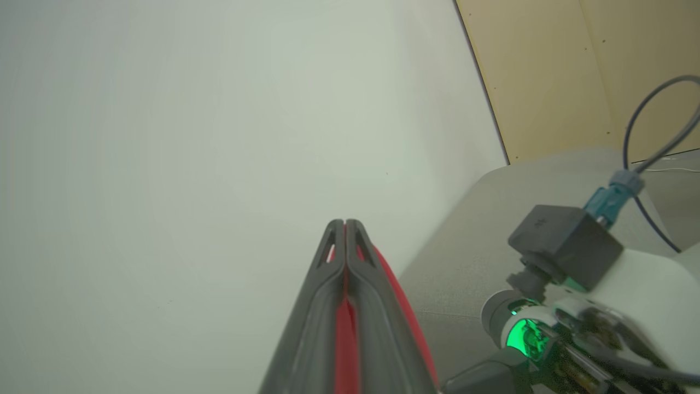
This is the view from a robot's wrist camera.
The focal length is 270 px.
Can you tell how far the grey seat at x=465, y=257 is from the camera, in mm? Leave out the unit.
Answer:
686
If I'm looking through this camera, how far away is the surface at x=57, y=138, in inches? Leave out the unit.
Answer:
13.6
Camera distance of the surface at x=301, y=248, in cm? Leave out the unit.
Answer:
57.5
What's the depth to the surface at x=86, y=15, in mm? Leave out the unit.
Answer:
376
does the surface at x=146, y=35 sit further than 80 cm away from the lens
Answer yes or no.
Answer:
No.
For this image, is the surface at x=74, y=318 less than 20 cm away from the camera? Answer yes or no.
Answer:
No.
